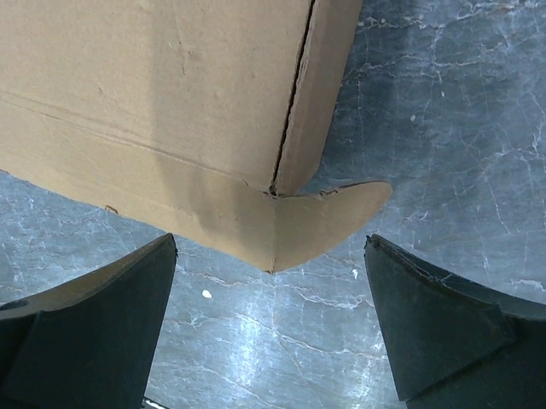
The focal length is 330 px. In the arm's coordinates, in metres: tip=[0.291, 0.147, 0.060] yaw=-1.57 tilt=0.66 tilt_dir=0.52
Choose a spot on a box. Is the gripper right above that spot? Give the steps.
Box: pixel (171, 94)
Going straight down, the gripper lands at: (268, 243)
Error right in the image ≈ -0.032 m
Error up in the image ≈ 0.063 m
Image right, in the arm's axes = (cos(yaw), sin(yaw)) = (cos(-1.57), sin(-1.57)) = (0.001, -1.000)
Image up, in the arm's axes = (-sin(yaw), cos(yaw)) = (1.000, 0.001)
Move = error right * image right + error up * image up = -0.032 * (0.001, -1.000) + 0.063 * (1.000, 0.001) = (0.063, 0.032) m
Goal = tip + move = (0.291, 0.147) + (0.063, 0.032) = (0.354, 0.179) m
Distance to move = sqrt(0.063^2 + 0.032^2) = 0.071 m
Lined up (within 0.02 m)? 0.071 >= 0.02, so no
